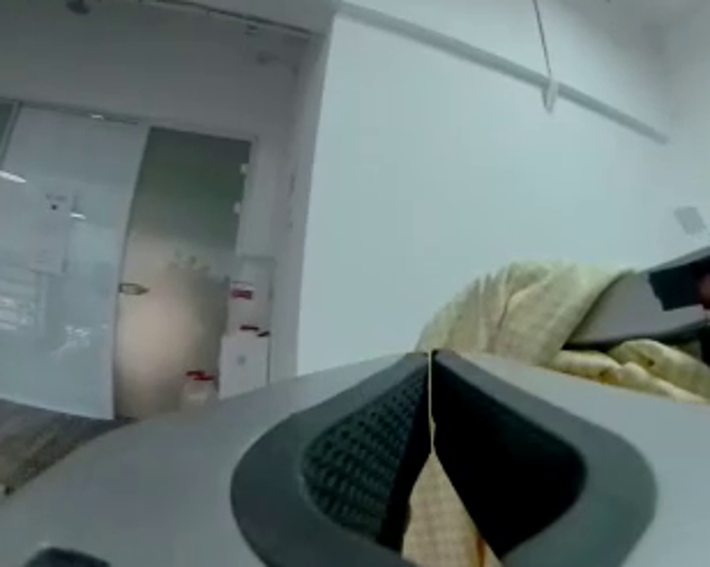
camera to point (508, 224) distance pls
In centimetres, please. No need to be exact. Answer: Depth: 118 centimetres.
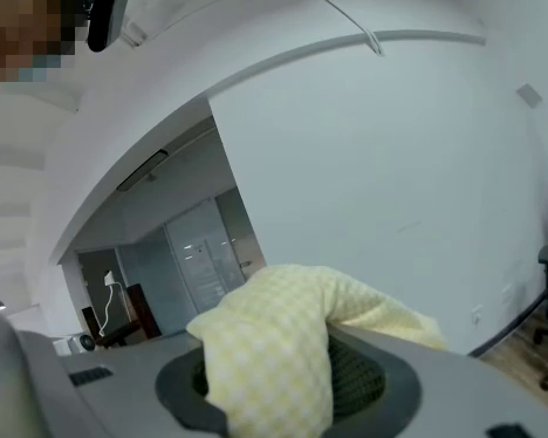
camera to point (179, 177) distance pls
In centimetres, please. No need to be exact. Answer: Depth: 316 centimetres.
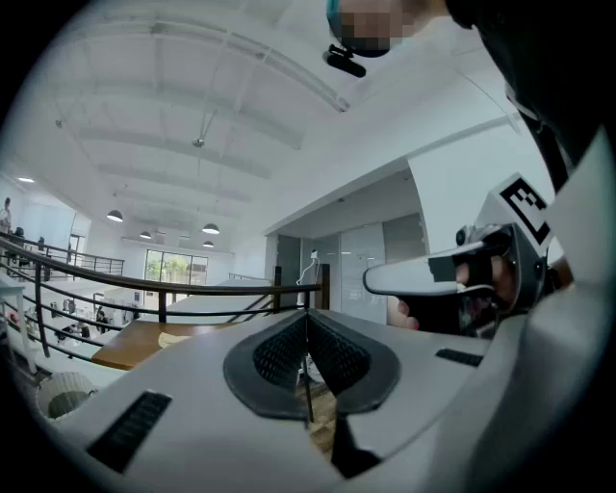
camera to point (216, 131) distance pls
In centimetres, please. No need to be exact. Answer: Depth: 219 centimetres.
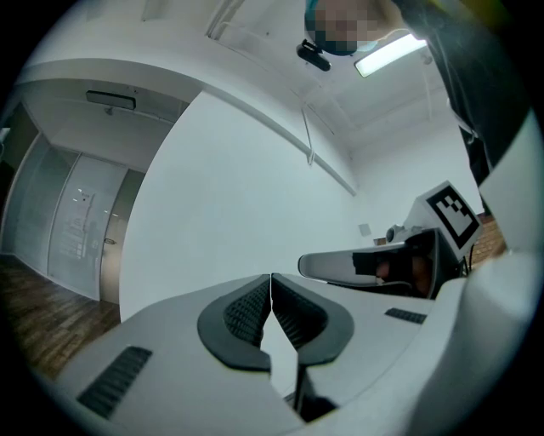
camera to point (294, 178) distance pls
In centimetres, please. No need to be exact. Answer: Depth: 90 centimetres.
